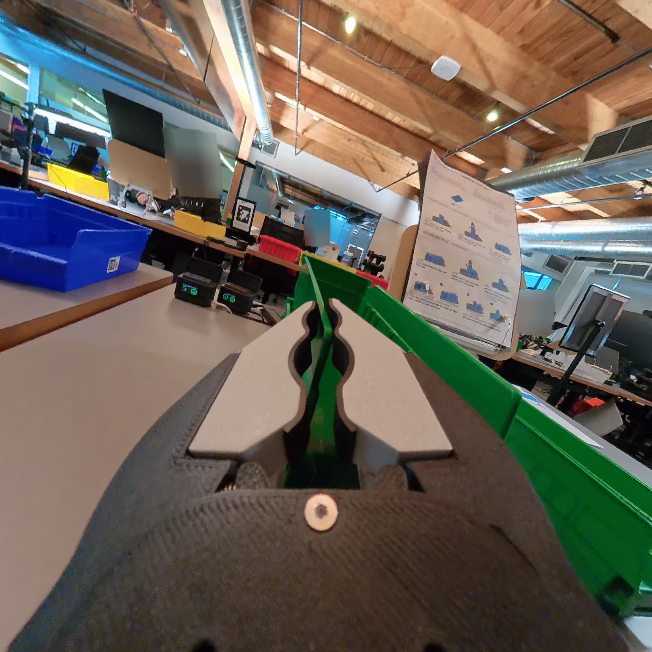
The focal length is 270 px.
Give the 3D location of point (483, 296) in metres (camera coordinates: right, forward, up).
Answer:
(0.353, 0.614, 0.066)

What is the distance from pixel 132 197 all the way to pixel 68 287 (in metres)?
1.701

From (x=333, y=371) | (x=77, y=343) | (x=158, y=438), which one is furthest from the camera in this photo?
(x=77, y=343)

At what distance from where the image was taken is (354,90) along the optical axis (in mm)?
3776

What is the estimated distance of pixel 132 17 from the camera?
426.6cm

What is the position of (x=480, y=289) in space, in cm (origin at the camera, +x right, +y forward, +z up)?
(34.7, 61.5, 8.3)

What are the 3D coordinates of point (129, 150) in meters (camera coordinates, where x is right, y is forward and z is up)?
(-1.115, 1.555, 0.995)

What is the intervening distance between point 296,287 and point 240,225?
2731 millimetres

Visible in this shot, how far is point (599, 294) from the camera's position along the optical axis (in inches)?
50.54

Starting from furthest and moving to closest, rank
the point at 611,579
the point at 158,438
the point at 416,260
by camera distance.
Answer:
the point at 416,260 > the point at 611,579 > the point at 158,438

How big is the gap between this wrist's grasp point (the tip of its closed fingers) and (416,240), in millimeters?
510

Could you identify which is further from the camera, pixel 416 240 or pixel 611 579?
pixel 416 240

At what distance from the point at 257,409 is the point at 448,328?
0.580 m

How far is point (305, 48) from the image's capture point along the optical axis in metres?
3.568

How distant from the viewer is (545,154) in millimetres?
4231

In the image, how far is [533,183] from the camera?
356.1 cm

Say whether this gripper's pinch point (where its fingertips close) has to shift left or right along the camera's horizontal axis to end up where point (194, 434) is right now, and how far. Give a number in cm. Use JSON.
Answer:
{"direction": "left", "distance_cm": 3.3}

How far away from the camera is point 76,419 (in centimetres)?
23.8

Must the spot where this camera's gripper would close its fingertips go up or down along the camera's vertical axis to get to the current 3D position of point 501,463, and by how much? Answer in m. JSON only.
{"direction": "down", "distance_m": 0.046}

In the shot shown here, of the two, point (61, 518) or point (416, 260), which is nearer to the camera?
point (61, 518)

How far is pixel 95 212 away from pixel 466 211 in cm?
86.3

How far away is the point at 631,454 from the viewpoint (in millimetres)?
3068

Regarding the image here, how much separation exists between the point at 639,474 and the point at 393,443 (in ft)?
2.995

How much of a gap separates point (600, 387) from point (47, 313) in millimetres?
3529

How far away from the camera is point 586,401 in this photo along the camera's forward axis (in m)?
3.112

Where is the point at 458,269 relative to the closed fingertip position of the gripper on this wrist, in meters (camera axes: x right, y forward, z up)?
(0.294, 0.455, 0.112)

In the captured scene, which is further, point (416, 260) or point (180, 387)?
point (416, 260)
